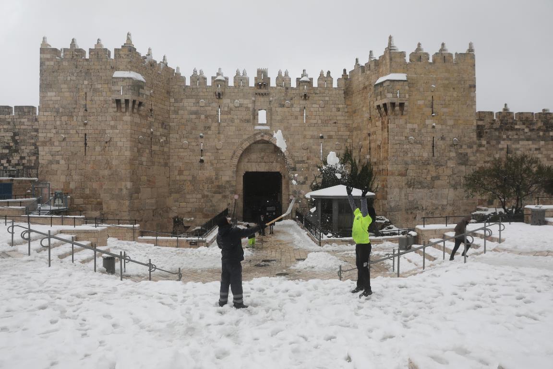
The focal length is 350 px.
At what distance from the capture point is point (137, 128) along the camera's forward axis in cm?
1667

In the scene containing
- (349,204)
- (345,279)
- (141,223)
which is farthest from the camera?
(141,223)

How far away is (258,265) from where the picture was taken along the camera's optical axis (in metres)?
10.2

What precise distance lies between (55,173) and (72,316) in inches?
546

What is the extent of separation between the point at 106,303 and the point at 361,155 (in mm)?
15880

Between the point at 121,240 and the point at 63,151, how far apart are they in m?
6.09

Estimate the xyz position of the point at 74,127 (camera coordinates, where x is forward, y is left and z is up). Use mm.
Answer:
(16188, 9456, 2665)

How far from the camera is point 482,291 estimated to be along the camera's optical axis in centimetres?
521

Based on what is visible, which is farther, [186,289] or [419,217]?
[419,217]

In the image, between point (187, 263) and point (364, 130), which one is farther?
point (364, 130)

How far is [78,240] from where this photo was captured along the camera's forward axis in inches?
406

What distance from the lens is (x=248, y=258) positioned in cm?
1117

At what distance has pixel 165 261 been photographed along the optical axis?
10602 millimetres

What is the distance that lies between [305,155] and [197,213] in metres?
6.98

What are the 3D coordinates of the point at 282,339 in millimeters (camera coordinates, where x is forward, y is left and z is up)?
(4355, -76, -1957)

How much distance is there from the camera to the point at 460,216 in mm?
16625

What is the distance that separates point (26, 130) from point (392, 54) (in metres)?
19.8

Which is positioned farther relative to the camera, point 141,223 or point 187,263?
point 141,223

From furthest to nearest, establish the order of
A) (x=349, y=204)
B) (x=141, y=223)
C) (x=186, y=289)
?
(x=141, y=223) > (x=349, y=204) > (x=186, y=289)

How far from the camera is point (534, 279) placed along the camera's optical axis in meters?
5.54

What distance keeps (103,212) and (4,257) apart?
8.99 m

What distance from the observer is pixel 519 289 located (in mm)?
5137

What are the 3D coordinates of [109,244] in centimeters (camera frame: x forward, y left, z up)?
(1197, 578, -209)
